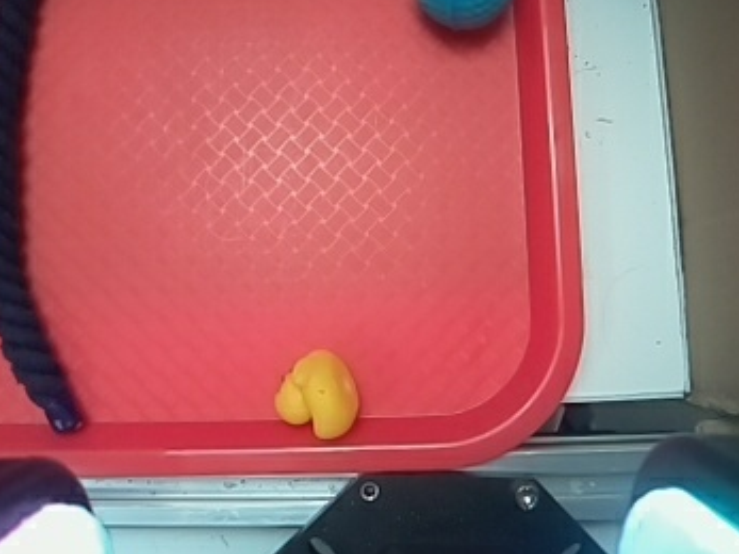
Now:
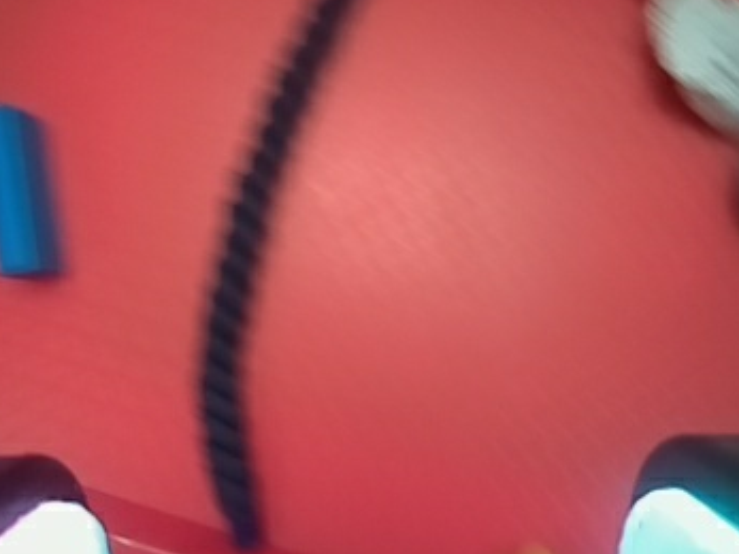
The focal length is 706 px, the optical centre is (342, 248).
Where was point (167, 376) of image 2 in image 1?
out of view
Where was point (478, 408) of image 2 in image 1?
[242, 251]
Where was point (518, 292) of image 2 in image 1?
[251, 142]
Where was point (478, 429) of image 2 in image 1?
[247, 269]
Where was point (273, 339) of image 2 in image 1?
[51, 246]
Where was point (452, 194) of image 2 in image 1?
[172, 77]
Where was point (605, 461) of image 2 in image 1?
[365, 263]
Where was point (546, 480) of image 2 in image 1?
[318, 295]
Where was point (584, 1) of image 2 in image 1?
out of view
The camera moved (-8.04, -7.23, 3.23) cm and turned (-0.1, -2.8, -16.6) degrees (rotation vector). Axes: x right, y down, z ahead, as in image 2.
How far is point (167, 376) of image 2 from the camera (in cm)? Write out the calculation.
Same point in image 1: out of view, so can't triangulate
Estimated depth ≈ 27.9 cm
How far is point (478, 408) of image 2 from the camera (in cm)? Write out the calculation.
Same point in image 1: (242, 251)
Lens distortion: small
With the camera's turn undone = (242, 251) rotated by (0.1, 2.8, 16.6) degrees = (280, 226)
Disparity in x = 280 − 478 = -198 px
Pixels from centre = 280 − 342 = -62 px
Depth = (focal length × move right − pixels from centre × move ahead) ÷ disparity = (706 × (-8.04) − (-62) × 3.23) ÷ (-198) = (-5676.24 − (-200.26)) ÷ (-198) = -5475.98 ÷ (-198) = 27.7 cm
